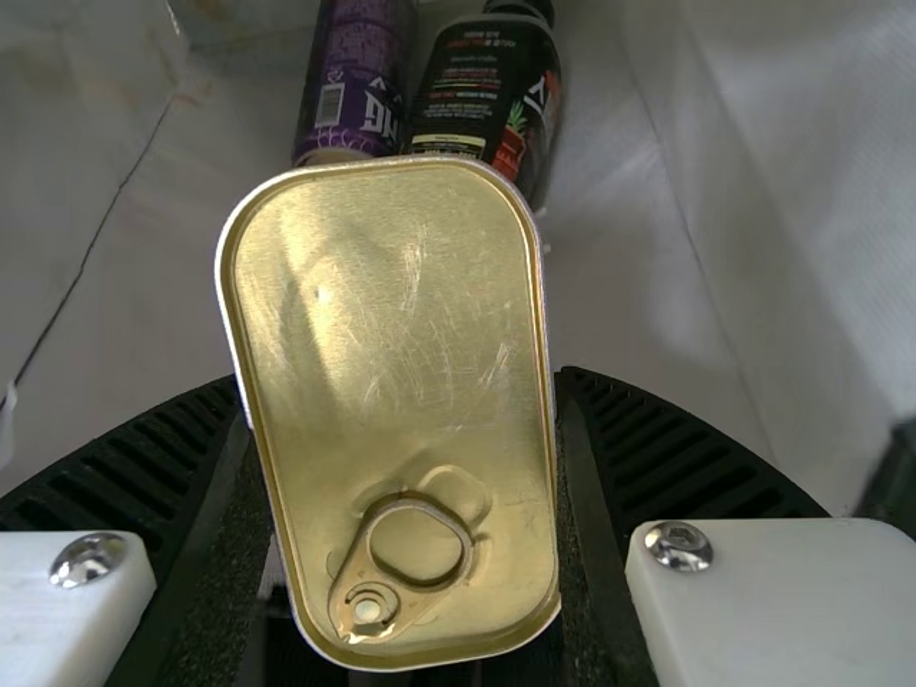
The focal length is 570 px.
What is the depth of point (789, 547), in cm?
6.1
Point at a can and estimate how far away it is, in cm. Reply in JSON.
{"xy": [351, 72], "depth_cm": 27.5}
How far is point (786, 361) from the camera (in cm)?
25.6
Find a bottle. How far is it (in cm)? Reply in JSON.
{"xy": [487, 86], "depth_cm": 25.9}
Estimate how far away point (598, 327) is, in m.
0.272
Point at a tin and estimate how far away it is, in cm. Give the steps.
Location: (387, 329)
Opposite edges: (252, 430), (551, 397)
Size in the image = √((551 - 252)² + (430 - 397)²) = 301 px
Physical size ≈ 5.4 cm
Distance from the camera = focal length × physical size / size in the image = 570 × 5.4 / 301 = 10.2 cm
